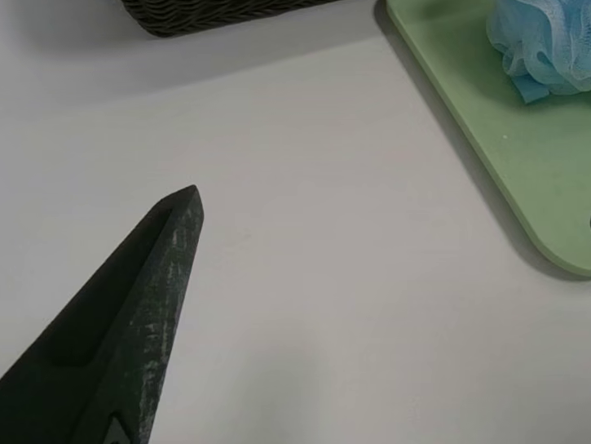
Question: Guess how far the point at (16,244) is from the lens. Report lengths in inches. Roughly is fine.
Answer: Depth: 12 inches.

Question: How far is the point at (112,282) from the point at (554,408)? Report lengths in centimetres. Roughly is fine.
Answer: It comes to 22 centimetres.

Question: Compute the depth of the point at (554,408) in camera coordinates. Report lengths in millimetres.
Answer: I'd estimate 232 millimetres.

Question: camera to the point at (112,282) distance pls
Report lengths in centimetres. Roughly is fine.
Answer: Approximately 9 centimetres.

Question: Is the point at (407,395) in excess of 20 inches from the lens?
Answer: no

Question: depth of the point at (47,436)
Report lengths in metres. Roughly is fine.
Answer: The camera is 0.07 metres from the point at (47,436).

